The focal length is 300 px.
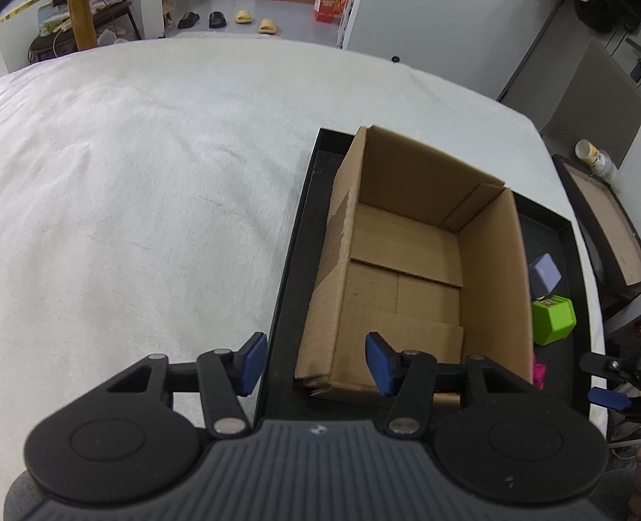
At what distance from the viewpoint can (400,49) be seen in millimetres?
1118

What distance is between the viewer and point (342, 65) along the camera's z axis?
43.7 centimetres

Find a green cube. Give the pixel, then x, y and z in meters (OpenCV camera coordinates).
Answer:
[555, 321], at (0.246, 0.055, 0.235)

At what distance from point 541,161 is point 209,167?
575mm

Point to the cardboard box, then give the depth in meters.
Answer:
(401, 257), 0.265 meters

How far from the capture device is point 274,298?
0.788 feet

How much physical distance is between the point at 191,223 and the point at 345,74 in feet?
1.201

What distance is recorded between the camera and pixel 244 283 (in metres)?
0.241

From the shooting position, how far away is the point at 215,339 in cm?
21.8

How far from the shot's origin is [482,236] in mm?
247

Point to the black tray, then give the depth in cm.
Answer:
[284,289], 23.6 cm

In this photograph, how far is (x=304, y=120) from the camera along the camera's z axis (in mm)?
351

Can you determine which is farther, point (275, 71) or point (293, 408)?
point (275, 71)

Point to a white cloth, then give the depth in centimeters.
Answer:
(140, 200), 25.8 centimeters

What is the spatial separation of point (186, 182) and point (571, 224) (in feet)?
1.681

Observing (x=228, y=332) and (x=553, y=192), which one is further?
(x=553, y=192)

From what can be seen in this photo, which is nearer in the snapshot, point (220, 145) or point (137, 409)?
point (137, 409)

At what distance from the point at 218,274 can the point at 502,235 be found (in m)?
0.241

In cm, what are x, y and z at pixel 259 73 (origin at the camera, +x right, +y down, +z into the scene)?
(-9.1, -30.5, 39.1)

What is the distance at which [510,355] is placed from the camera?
0.574ft

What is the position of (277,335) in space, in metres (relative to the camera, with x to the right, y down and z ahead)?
(-0.030, 0.051, 0.223)

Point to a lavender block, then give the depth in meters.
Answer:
(544, 275), 0.258 meters
